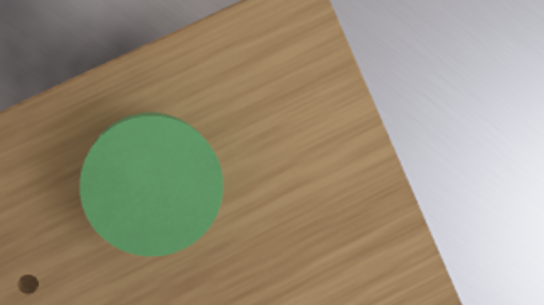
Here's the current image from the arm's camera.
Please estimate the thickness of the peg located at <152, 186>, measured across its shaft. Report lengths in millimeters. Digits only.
27

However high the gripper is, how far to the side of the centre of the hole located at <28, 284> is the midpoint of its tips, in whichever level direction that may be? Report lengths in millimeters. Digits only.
39

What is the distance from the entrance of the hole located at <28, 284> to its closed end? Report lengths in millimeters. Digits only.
4

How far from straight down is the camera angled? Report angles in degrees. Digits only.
10

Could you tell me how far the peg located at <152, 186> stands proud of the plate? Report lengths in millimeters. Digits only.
13

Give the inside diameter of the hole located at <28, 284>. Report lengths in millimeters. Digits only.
4

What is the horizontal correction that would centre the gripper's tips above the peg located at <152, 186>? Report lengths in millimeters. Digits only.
25

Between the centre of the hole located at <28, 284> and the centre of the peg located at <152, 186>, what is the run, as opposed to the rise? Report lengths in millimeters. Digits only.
32

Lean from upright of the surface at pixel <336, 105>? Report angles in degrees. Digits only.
90

